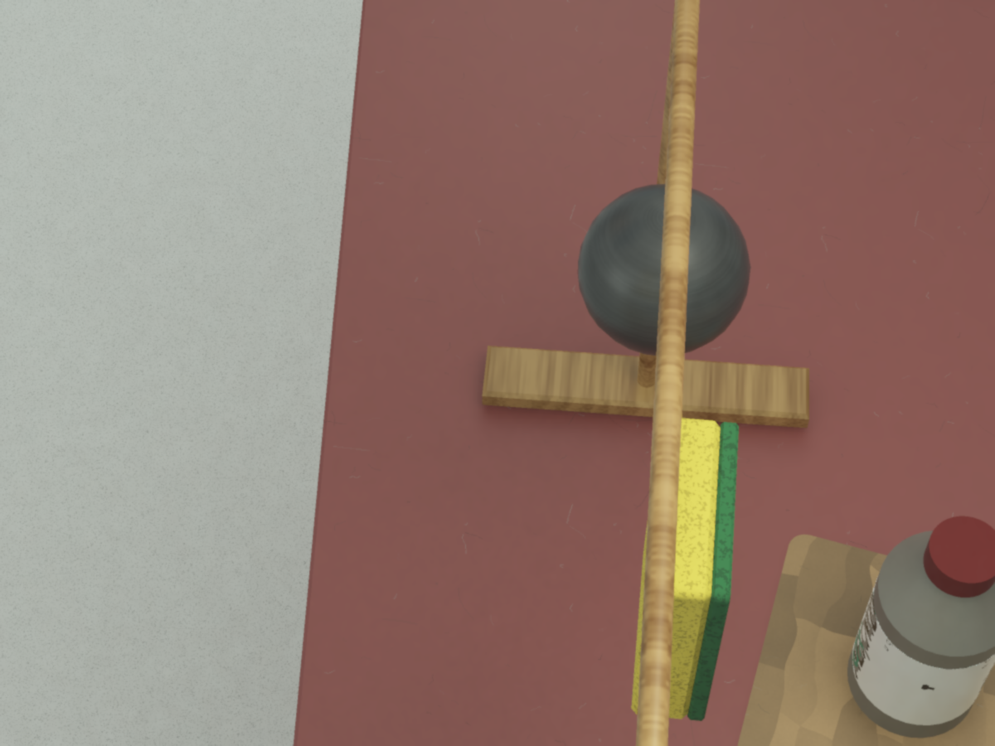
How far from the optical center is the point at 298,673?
1.687 meters

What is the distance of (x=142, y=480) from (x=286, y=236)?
0.314 metres

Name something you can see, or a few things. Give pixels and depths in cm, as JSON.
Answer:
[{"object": "ball", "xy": [635, 269], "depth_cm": 70.0}, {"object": "sponge", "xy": [699, 564], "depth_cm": 58.9}]

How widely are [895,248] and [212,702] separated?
0.901 m

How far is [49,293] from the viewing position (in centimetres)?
191.7

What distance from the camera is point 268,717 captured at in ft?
5.462

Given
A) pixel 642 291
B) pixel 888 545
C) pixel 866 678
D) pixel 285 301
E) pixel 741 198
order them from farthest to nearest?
pixel 285 301 → pixel 741 198 → pixel 888 545 → pixel 866 678 → pixel 642 291

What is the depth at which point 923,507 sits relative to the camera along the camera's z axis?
903 millimetres

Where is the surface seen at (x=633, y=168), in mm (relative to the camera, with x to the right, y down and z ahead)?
(74, -110, 1017)

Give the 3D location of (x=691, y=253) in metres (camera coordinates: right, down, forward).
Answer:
(0.072, -0.044, 0.698)

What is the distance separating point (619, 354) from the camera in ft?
3.123

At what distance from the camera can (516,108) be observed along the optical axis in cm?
104.1

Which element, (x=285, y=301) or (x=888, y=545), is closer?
(x=888, y=545)

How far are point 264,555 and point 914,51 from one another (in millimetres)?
897

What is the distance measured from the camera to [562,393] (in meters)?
0.924

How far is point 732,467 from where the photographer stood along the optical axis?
60.8cm

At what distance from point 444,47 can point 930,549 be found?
0.454 m

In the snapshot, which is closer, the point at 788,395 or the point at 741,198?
the point at 788,395
